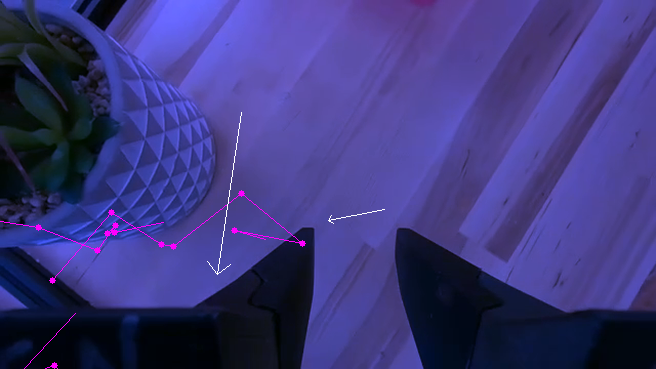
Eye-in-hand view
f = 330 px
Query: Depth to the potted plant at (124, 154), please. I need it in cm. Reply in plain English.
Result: The depth of the potted plant at (124, 154) is 16.9 cm.
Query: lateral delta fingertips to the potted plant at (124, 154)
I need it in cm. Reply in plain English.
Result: For the fingers to line up with the potted plant at (124, 154), the hand should shift 11.6 cm left.
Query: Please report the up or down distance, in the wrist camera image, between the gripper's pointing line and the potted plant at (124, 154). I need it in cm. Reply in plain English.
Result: In the wrist camera image, the vertical offset of the potted plant at (124, 154) from the gripper's pointing line is 1.4 cm up.
